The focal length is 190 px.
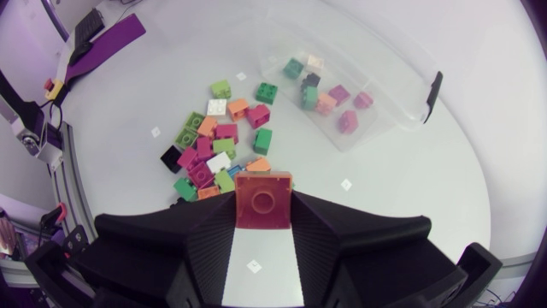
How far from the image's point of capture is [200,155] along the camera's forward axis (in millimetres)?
273

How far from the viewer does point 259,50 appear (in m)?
0.321

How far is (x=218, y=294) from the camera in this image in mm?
64

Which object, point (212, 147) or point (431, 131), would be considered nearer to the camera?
point (212, 147)

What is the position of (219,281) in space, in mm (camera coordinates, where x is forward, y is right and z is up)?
(66, -20, -58)

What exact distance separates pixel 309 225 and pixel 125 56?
598 millimetres

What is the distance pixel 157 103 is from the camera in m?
0.341

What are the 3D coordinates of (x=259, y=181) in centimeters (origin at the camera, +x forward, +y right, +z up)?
(9.7, -0.3, -1.9)

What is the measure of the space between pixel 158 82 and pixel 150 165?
18.6cm

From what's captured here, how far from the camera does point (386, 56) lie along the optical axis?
0.266 metres

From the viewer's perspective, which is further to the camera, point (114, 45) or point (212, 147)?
point (114, 45)

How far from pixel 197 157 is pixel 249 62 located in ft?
0.774

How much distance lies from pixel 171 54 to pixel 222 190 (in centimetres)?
35.7

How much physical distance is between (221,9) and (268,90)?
0.371m

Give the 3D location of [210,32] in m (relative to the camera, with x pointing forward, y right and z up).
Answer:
(0.430, -0.143, 0.291)

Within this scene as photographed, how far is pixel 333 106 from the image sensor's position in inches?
9.94

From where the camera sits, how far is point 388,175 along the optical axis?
307 millimetres

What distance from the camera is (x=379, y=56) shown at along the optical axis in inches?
11.01

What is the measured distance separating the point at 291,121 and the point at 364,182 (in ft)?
0.553

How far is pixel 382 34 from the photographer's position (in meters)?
0.248

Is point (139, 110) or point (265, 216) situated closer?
point (265, 216)

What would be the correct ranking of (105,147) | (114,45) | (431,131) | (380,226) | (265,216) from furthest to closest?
(114,45) → (431,131) → (105,147) → (265,216) → (380,226)

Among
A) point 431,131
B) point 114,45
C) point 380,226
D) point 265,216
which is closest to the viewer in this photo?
point 380,226
